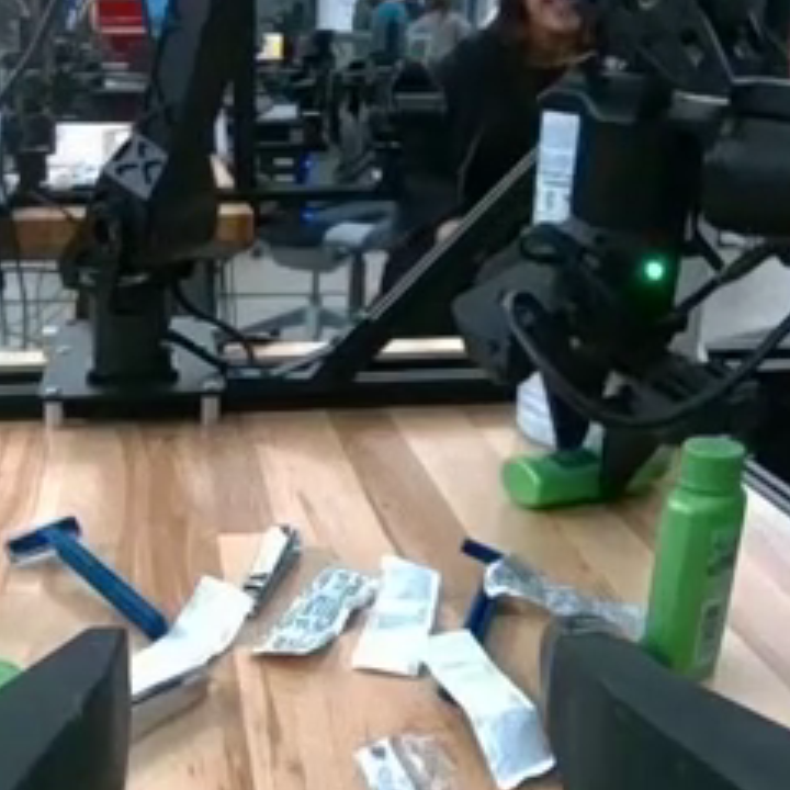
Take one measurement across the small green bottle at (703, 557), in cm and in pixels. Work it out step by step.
Actual size ≈ 3.1 cm
Edge pixels: (655, 549), (736, 563)
Apparent size = sqrt((736 - 655)^2 + (563 - 549)^2) = 82 px
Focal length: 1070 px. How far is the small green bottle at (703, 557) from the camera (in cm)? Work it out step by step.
Depth = focal length * actual size / apparent size = 1070 * 3.1 / 82 = 40.5 cm
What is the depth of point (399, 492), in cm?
61.1
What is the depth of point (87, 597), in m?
0.504
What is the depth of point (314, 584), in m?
0.502
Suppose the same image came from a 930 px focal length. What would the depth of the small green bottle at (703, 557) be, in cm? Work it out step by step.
Depth = focal length * actual size / apparent size = 930 * 3.1 / 82 = 35.2 cm
